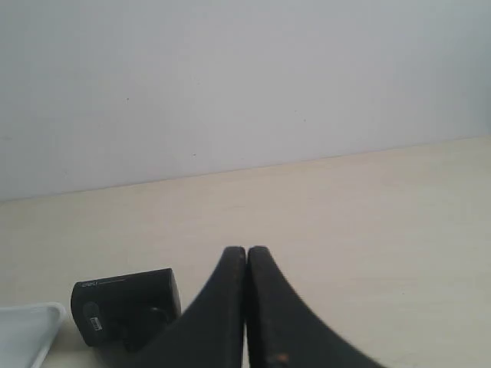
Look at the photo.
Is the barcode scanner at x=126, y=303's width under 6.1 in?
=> yes
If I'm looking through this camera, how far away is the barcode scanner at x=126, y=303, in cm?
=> Roughly 35.9 cm.
